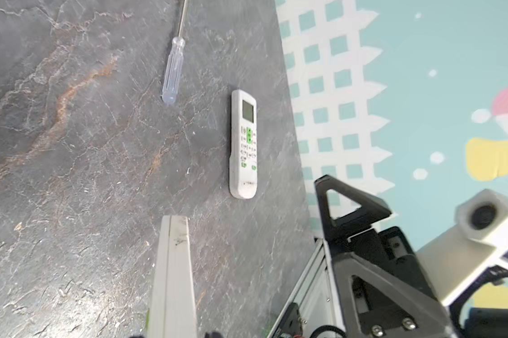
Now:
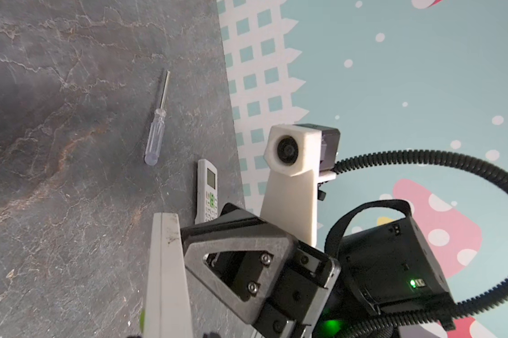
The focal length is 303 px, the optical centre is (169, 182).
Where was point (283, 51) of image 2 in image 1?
out of view
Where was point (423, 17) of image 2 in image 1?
out of view
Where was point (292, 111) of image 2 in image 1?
[355, 17]
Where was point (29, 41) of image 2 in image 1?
out of view
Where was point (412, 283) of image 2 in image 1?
moved
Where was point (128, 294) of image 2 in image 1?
[151, 239]
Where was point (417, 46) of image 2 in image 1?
out of view
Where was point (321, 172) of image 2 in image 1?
moved
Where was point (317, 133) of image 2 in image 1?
moved
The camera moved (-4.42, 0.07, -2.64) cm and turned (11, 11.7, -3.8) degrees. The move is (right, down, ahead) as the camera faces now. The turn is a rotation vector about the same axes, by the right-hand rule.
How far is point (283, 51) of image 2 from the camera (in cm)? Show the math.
Same point in image 1: out of view, so can't triangulate
Depth by eye: about 67.3 cm
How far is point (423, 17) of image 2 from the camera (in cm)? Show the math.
Same point in image 1: out of view, so can't triangulate
Depth by eye: about 55.3 cm
